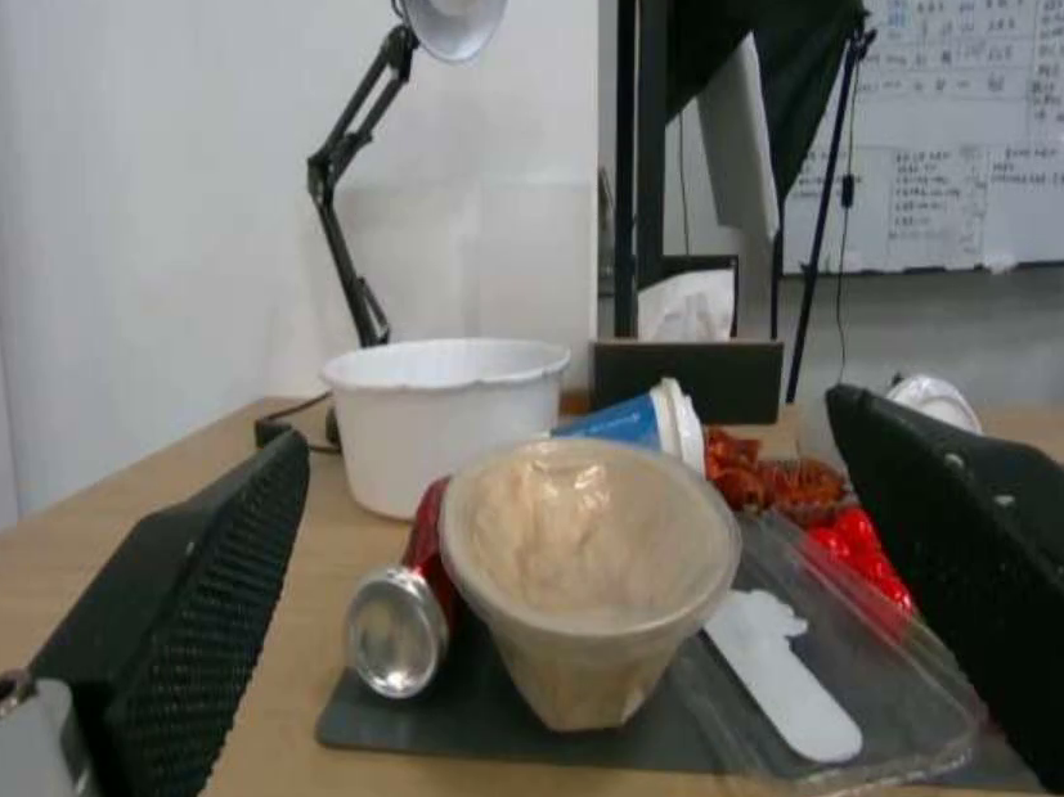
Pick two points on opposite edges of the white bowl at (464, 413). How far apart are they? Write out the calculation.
True size ≈ 18.0 cm
Edge pixels: (343, 444), (560, 390)
Size in the image = √((560 - 343)² + (444 - 390)²) = 224 px
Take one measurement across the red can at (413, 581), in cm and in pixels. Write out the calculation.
True size ≈ 12.2 cm
Edge pixels: (377, 691), (447, 478)
Size in the image = √((447 - 377)² + (691 - 478)²) = 224 px
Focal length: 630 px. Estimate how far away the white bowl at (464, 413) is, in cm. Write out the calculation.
Distance from the camera = focal length × true size / size in the image = 630 × 18.0 / 224 = 50.6 cm
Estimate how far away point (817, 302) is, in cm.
280.0
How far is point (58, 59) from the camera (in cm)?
87.7
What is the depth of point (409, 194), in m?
0.864
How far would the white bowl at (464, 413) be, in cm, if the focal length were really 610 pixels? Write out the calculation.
Distance from the camera = focal length × true size / size in the image = 610 × 18.0 / 224 = 49.0 cm
